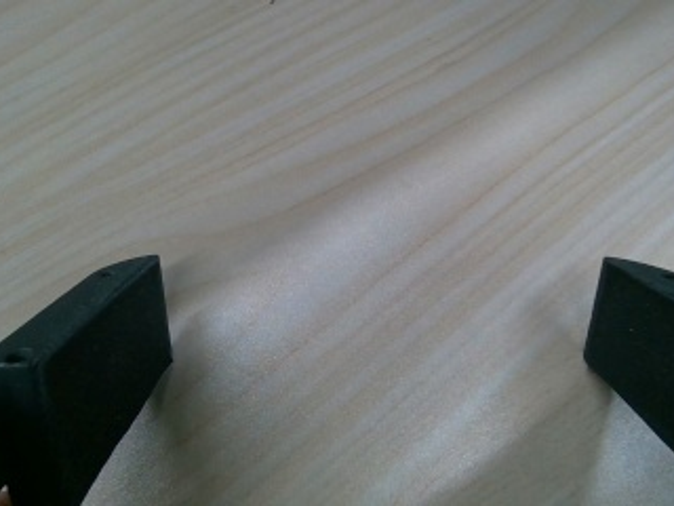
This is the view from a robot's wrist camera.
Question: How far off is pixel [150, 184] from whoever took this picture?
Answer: Approx. 14.5 centimeters.

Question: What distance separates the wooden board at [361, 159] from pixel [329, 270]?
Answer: Approx. 4.2 centimeters.

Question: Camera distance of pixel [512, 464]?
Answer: Approx. 11.4 centimeters.

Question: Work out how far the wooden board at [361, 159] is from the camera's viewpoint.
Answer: Approx. 15.1 centimeters.

